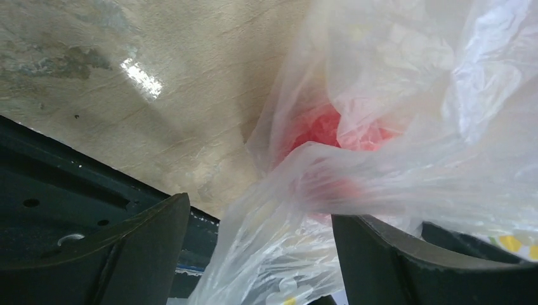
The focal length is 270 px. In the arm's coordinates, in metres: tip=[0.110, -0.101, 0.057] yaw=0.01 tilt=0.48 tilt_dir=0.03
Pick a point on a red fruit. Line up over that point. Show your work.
Red fruit: at (323, 126)
Where the gripper would land: (223, 136)
Error right in the picture ~ 0.057 m
Error up in the picture ~ 0.010 m
Picture right, in the arm's axes = (cos(yaw), sin(yaw)) = (cos(0.01), sin(0.01)) = (1.000, 0.010)
Picture up, in the arm's axes = (-sin(yaw), cos(yaw)) = (-0.010, 1.000)
Move = error right * picture right + error up * picture up = 0.057 * (1.000, 0.010) + 0.010 * (-0.010, 1.000) = (0.057, 0.011) m
Target = tip + move = (0.110, -0.101) + (0.057, 0.011) = (0.167, -0.090) m
Distance to move = sqrt(0.057**2 + 0.011**2) = 0.058 m
Lined up to begin with (within 0.02 m)? 0.058 >= 0.02, so no
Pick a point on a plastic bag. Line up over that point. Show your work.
Plastic bag: at (444, 95)
Where the gripper would land: (223, 136)
Error right in the picture ~ 0.141 m
Error up in the picture ~ 0.020 m
Picture right, in the arm's axes = (cos(yaw), sin(yaw)) = (cos(0.01), sin(0.01)) = (1.000, 0.010)
Picture up, in the arm's axes = (-sin(yaw), cos(yaw)) = (-0.010, 1.000)
Move = error right * picture right + error up * picture up = 0.141 * (1.000, 0.010) + 0.020 * (-0.010, 1.000) = (0.141, 0.021) m
Target = tip + move = (0.110, -0.101) + (0.141, 0.021) = (0.251, -0.080) m
Distance to move = sqrt(0.141**2 + 0.021**2) = 0.143 m
Lined up to begin with (within 0.02 m)? 0.143 >= 0.02, so no
